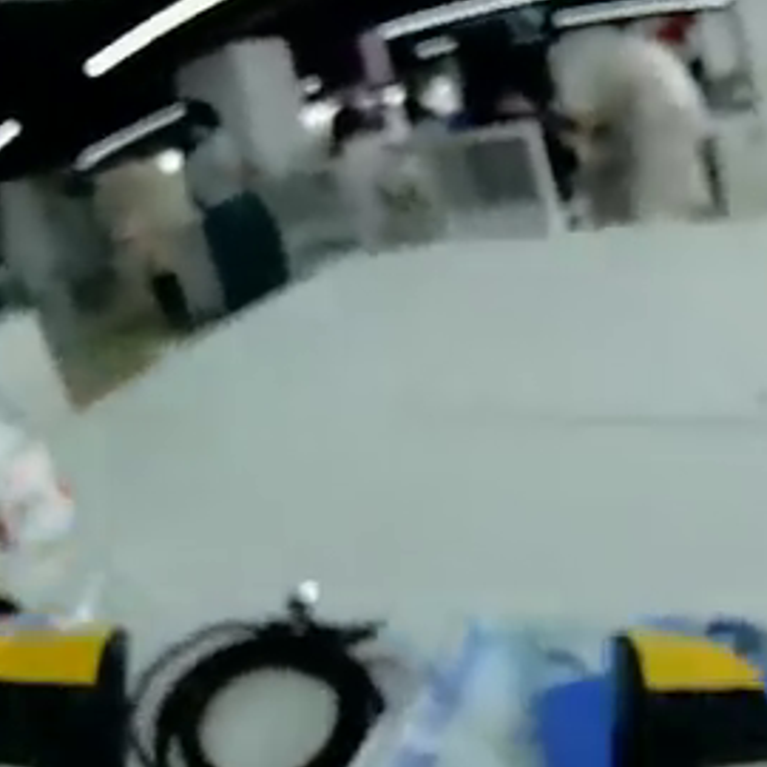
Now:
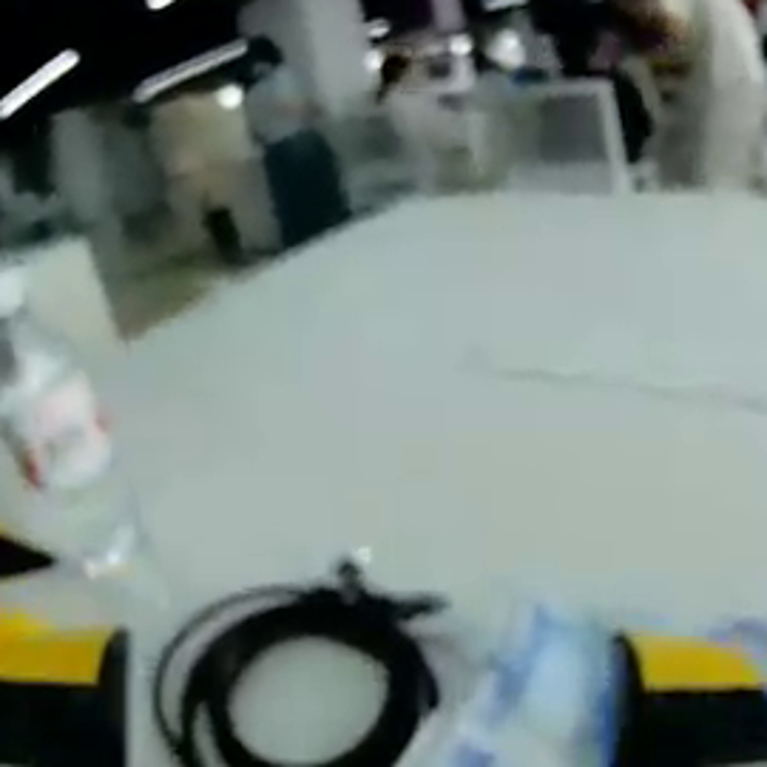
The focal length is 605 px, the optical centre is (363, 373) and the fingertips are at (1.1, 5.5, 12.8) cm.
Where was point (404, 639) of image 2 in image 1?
[352, 663]
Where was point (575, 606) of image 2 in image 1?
[506, 617]
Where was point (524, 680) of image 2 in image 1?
[460, 686]
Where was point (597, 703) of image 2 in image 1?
[530, 702]
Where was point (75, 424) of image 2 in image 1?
[40, 489]
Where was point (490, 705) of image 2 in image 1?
[431, 711]
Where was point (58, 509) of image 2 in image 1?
[28, 565]
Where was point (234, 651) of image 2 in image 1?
[199, 685]
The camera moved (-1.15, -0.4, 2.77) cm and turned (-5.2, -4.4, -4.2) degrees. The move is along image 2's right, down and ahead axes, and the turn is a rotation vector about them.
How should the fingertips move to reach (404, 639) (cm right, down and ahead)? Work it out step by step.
In image 1: (352, 663)
Lens distortion: too large to triangulate
Depth by eye ≈ 22.5 cm
Right of the camera ≈ 1.6 cm
Down from the camera ≈ 10.6 cm
From the fingertips = (right, down, depth) - fingertips = (1.6, 10.6, 22.5) - (1.1, 5.5, 12.8) = (0.5, 5.1, 9.7) cm
Would the fingertips close on that exact spot? no
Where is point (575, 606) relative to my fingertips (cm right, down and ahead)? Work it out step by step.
In image 1: (506, 617)
Lens distortion: too large to triangulate
Depth by eye ≈ 23.4 cm
Right of the camera ≈ 9.1 cm
Down from the camera ≈ 10.0 cm
From the fingertips = (right, down, depth) - fingertips = (9.1, 10.0, 23.4) - (1.1, 5.5, 12.8) = (8.0, 4.5, 10.6) cm
Would the fingertips close on that exact spot? no
